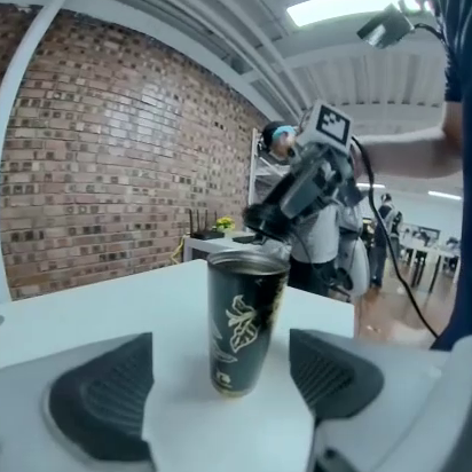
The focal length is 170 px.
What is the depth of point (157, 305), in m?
0.407
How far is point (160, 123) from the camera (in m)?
1.089
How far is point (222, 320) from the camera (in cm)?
18.4
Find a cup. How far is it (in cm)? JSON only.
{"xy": [244, 322], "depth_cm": 17.6}
